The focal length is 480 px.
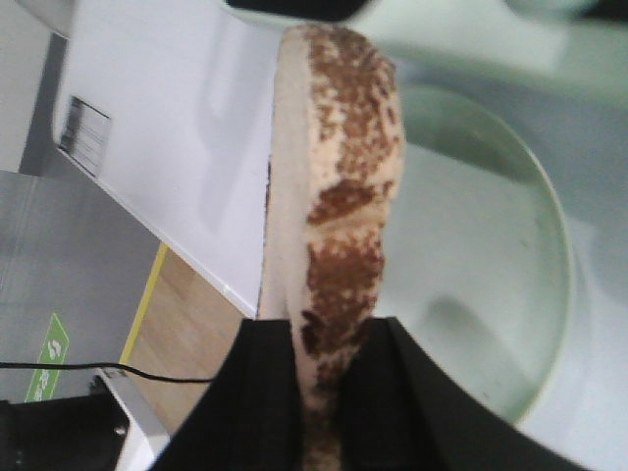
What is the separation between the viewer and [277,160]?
107 millimetres

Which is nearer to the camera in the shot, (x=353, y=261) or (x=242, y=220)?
(x=353, y=261)

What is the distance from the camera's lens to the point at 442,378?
3.45 inches

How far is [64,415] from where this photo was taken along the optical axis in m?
0.42

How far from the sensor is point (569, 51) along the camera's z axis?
170 mm

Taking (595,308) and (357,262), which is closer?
(357,262)

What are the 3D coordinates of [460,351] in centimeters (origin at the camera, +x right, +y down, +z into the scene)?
(7.5, 6.4, 24.3)

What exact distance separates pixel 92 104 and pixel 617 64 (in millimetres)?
573

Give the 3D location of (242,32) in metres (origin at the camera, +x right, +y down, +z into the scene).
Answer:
(-0.056, -0.158, 0.401)

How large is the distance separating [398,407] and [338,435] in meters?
0.02

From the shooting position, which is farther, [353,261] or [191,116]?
[191,116]

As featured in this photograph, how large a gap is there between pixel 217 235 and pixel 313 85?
13.28 inches

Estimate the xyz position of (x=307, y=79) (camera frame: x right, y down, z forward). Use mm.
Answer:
(-1, -23, 76)

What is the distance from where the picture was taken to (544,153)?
0.23 metres

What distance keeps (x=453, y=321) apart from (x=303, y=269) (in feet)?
0.61

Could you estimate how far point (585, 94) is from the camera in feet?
0.57

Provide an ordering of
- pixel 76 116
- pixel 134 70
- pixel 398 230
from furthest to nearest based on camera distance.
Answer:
pixel 76 116, pixel 134 70, pixel 398 230

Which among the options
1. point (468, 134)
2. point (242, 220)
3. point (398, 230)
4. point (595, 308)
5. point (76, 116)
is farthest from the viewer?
point (76, 116)

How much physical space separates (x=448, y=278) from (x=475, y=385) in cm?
5.3

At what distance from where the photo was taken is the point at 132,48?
1.748 ft

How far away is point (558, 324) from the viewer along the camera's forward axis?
20.9 cm

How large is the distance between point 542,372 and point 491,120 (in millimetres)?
115

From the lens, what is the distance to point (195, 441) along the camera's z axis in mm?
74
